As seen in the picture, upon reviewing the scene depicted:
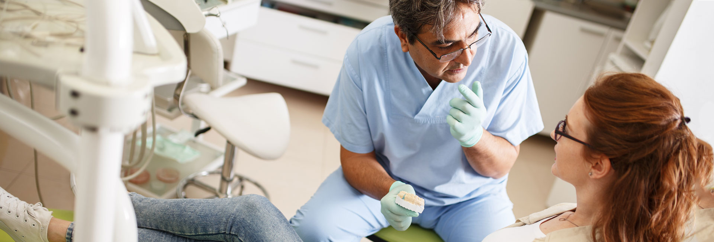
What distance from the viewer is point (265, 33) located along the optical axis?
106 inches

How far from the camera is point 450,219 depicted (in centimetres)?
132

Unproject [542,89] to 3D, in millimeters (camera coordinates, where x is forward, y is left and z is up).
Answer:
(2783, -1052, 180)

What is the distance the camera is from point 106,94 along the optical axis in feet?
1.44

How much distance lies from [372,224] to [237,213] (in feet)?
1.28

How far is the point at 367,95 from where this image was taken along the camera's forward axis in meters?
1.30

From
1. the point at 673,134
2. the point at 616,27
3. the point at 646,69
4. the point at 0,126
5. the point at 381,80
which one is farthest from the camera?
the point at 616,27

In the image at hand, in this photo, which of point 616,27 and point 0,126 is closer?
point 0,126

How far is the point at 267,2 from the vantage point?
2672mm

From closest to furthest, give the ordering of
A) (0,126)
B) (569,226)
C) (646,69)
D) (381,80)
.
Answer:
(0,126), (569,226), (381,80), (646,69)

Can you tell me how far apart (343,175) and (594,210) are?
67cm

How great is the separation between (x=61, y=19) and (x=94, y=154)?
23 centimetres

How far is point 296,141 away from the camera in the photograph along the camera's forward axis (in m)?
2.49

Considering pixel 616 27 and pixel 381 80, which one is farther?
pixel 616 27

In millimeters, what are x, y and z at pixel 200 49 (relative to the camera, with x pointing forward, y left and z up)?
(1473, 469, 213)

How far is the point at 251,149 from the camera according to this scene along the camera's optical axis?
4.54 ft

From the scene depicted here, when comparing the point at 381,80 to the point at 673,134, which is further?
the point at 381,80

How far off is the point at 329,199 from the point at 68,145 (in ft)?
2.47

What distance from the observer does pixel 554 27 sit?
2611mm

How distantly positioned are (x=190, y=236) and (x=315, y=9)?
1.89 metres

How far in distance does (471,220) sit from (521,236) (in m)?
0.31

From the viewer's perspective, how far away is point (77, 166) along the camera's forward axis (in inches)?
24.0

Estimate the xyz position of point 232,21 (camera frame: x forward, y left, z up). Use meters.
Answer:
(1.65, 0.42, 0.33)
